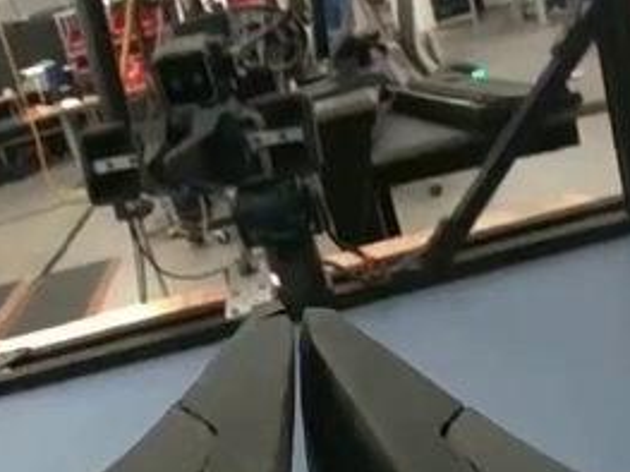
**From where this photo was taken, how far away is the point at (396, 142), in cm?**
131.9 cm

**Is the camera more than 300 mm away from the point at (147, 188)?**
yep

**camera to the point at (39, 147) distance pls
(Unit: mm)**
4845 mm

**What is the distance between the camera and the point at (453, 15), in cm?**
497.4 cm

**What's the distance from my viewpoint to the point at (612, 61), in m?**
0.792 m

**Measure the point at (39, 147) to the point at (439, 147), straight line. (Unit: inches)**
162.0 in

